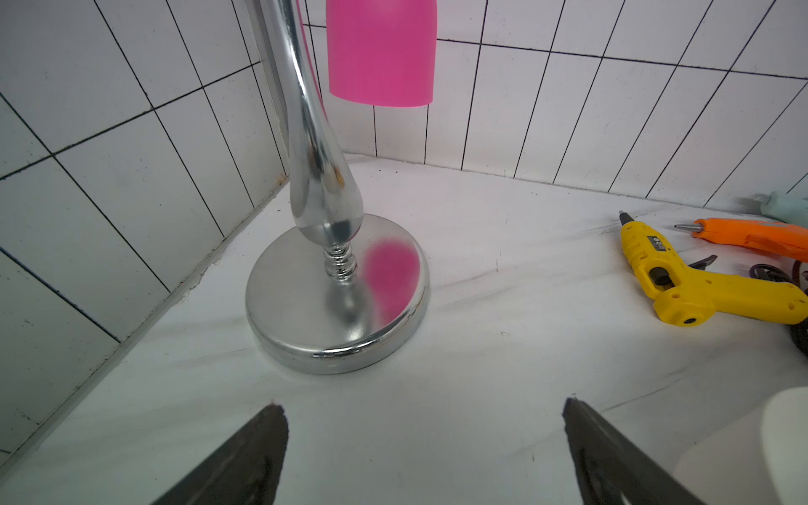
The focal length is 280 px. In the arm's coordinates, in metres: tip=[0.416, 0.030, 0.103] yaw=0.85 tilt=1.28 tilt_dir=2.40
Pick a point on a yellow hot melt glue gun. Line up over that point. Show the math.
Yellow hot melt glue gun: pixel (688, 291)
Spot straight below the gripper: (404, 476)
Offset right in the image ~ 0.227 m
Offset up in the image ~ 0.113 m
Image right, in the arm's axes = (cos(yaw), sin(yaw)) = (cos(0.85), sin(0.85)) = (0.660, 0.751)
Image up, in the arm's axes = (-sin(yaw), cos(yaw)) = (-0.751, 0.660)
Move = offset right * image right + offset up * image up = 0.227 * (0.660, 0.751) + 0.113 * (-0.751, 0.660) = (0.065, 0.245) m
Goal = tip + move = (0.416, 0.030) + (0.065, 0.245) = (0.481, 0.275) m
Distance to move = sqrt(0.065**2 + 0.245**2) = 0.253 m
Lined up before the move (within 0.02 m)? 0.253 >= 0.02, so no
